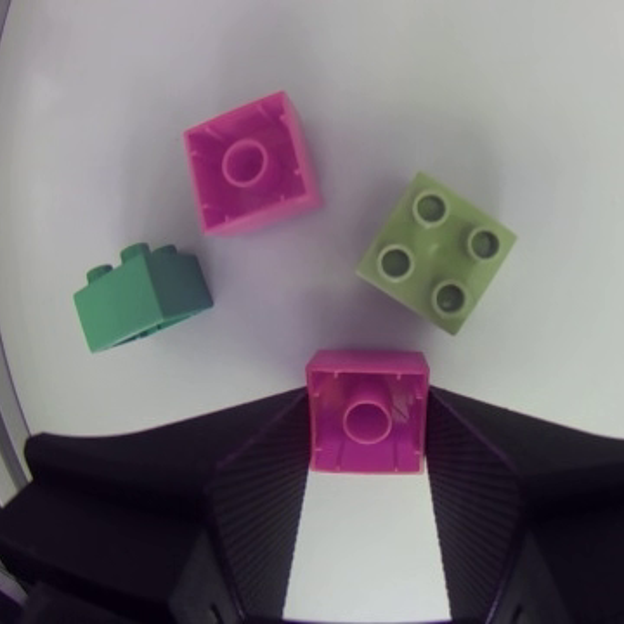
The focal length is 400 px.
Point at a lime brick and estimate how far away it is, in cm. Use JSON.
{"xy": [439, 252], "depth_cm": 9.9}
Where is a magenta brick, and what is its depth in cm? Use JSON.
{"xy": [368, 403], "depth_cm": 9.2}
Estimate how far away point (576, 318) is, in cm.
11.7
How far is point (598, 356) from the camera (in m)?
0.118
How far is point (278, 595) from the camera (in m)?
0.067
